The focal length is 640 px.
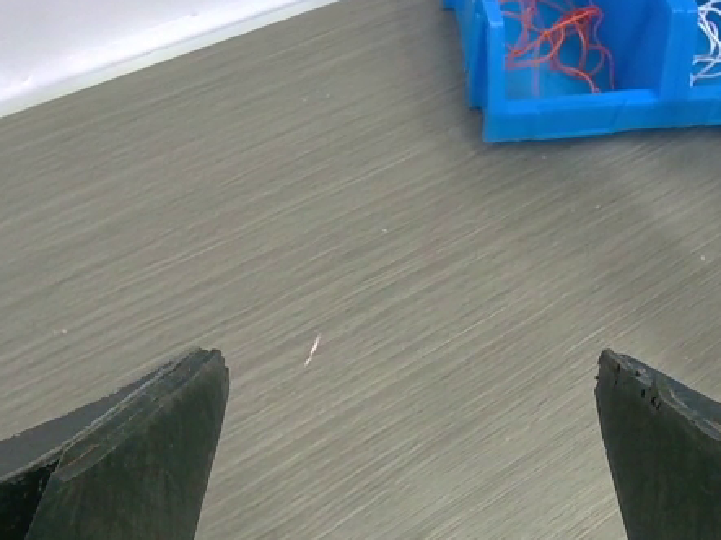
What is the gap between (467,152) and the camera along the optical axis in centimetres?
53.7

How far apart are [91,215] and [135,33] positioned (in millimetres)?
202

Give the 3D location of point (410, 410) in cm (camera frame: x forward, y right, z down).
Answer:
(42.4, 3.4, 9.4)

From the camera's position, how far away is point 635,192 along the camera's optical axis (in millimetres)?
509

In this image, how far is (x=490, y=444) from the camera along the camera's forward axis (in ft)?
1.340

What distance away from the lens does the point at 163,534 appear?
115mm

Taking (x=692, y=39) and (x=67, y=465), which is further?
(x=692, y=39)

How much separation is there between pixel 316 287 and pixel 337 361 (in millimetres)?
62

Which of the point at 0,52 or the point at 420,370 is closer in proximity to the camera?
the point at 420,370

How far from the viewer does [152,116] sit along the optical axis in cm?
56.9

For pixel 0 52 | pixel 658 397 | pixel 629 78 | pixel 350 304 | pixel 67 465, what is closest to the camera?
pixel 67 465

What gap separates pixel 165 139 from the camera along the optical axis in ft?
1.823

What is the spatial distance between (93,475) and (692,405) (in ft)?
0.304

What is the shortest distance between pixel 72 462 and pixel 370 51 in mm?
569

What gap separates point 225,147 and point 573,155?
0.293 meters

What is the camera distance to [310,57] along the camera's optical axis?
0.602 m

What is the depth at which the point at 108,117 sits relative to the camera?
571mm

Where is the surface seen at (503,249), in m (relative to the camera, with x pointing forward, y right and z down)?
(0.486, 0.111, -0.016)

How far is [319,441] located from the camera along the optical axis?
41.6 centimetres

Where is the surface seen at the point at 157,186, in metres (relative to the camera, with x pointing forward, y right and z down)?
(0.530, -0.161, -0.067)

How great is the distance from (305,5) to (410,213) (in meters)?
0.274

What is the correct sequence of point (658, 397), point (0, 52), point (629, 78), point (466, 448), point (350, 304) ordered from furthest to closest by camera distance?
point (0, 52), point (629, 78), point (350, 304), point (466, 448), point (658, 397)

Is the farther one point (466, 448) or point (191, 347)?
point (191, 347)
